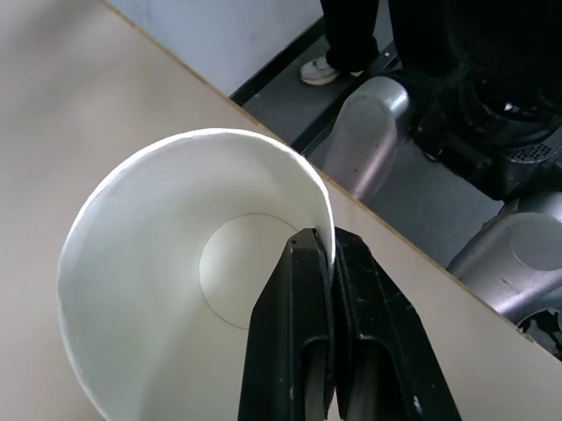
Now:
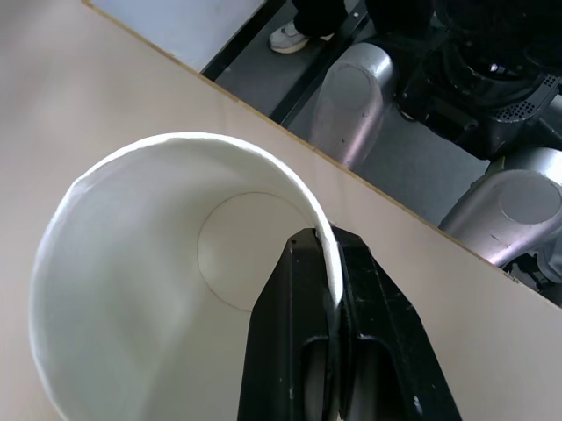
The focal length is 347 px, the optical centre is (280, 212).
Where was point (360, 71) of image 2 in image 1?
[376, 103]
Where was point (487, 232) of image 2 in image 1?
[498, 276]
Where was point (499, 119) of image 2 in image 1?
[513, 159]
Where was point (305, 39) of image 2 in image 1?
[335, 73]
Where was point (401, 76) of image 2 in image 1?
[417, 111]
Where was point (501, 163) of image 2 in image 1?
[515, 205]
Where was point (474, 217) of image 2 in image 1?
[484, 259]
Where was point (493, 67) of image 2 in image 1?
[508, 107]
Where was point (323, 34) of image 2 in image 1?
[353, 70]
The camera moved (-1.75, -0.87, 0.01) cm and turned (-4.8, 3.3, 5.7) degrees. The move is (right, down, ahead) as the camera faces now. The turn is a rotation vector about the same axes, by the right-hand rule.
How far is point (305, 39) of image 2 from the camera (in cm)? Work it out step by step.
Match in image 1: (335, 73)
Lens distortion: small
With the camera's turn undone = (335, 73) rotated by (4.8, -3.3, -5.7) degrees = (300, 35)
Parallax in x = 300 - 305 = -5 px, too small to triangulate
Estimated depth ≈ 113.6 cm
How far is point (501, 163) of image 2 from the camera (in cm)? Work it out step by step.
Match in image 1: (515, 205)
Lens distortion: small
With the camera's turn undone = (515, 205) rotated by (4.8, -3.3, -5.7) degrees = (485, 155)
Parallax in x = 485 - 501 = -16 px
Pixels from centre = 485 - 280 = 205 px
Depth = (focal length * move right - pixels from centre * move ahead) / parallax = (347 * (-1.75) - 205 * 0.01) / (-16) = (-607.25 - 2.05) / (-16) = -609.3 / (-16) = 38.1 cm
